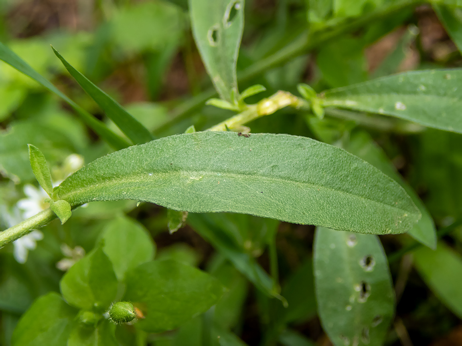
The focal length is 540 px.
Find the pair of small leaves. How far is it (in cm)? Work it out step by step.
Pixel: (47, 184)
Edges: (29, 145), (66, 220)
Size in pixels = sqrt((66 - 29)^2 + (220 - 145)^2) = 84 px
Physical size ≈ 1.3 cm
Depth = focal length * physical size / size in pixels = 540 * 1.3 / 84 = 8.4 cm
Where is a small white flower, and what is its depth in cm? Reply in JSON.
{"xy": [33, 201], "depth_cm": 11.4}
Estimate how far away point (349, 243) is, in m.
0.108
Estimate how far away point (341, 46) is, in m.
0.124
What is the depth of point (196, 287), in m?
0.091
